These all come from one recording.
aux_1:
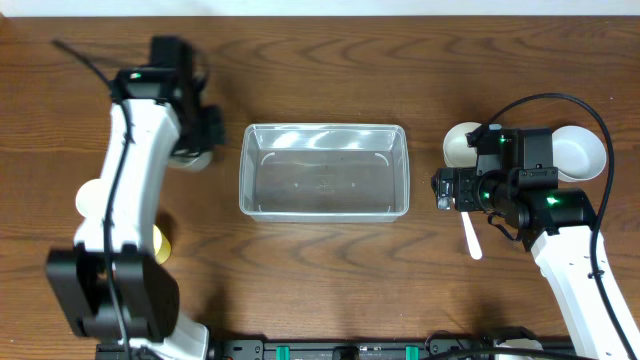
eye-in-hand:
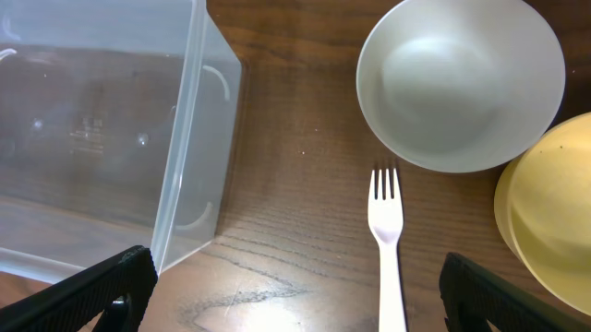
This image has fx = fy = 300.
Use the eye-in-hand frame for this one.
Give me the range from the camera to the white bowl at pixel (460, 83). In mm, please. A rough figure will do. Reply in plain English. It's about 226 mm away.
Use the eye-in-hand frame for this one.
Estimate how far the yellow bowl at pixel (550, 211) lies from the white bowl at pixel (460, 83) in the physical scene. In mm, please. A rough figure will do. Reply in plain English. Estimated: 111 mm.
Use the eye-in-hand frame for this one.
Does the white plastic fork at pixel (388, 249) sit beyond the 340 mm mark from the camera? Nope
